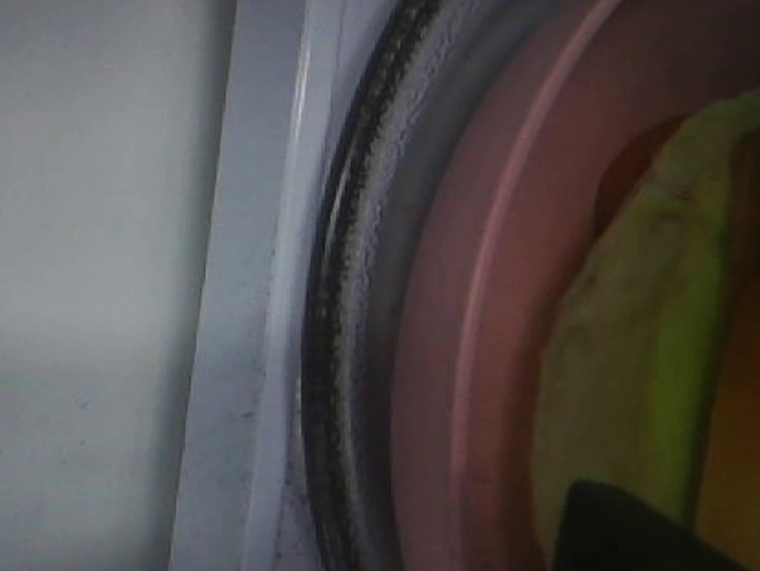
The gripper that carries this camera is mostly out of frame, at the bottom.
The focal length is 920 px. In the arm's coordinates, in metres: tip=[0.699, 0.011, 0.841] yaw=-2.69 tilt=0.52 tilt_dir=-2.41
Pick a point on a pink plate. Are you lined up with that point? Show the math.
Pink plate: at (722, 8)
Spot straight below the gripper: (30, 367)
Gap right in the picture ≈ 0.134 m
Gap up in the picture ≈ 0.077 m
Picture right, in the arm's axes = (cos(yaw), sin(yaw)) = (cos(-2.69), sin(-2.69)) = (-0.900, -0.436)
Picture up, in the arm's axes = (-sin(yaw), cos(yaw)) = (0.436, -0.900)
Move = gap right × picture right + gap up × picture up = 0.134 × (-0.900, -0.436) + 0.077 × (0.436, -0.900) = (-0.087, -0.128) m
New position = tip + move = (0.699, 0.011) + (-0.087, -0.128) = (0.612, -0.117) m
Length of the move = √((-0.087)² + (-0.128)²) = 0.155 m
Lined up (within 0.02 m)? 0.155 ≥ 0.02, so no
